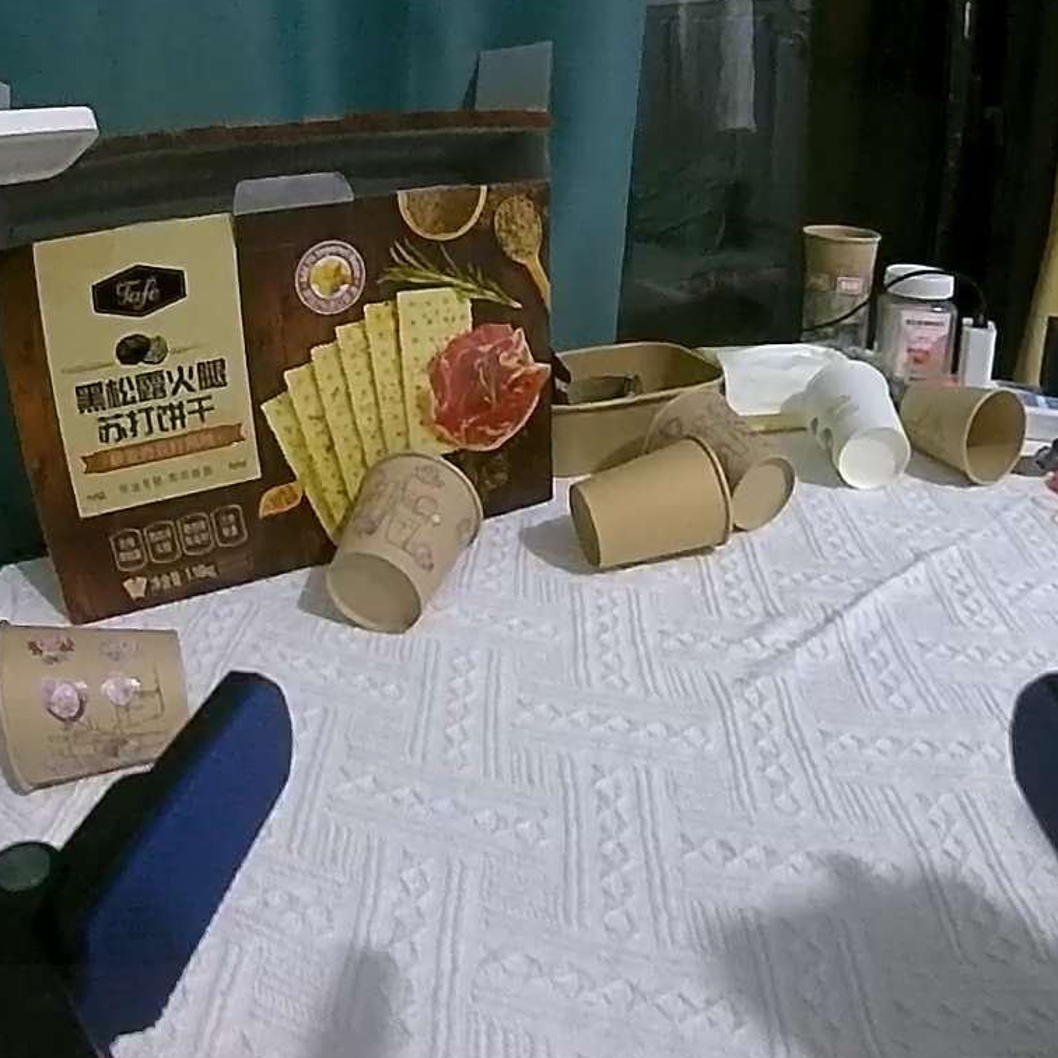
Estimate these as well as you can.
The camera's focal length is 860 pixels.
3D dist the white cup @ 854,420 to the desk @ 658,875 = 39.0 centimeters
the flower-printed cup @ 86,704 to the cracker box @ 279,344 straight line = 22.9 centimeters
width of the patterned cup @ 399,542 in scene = 6.5 centimeters
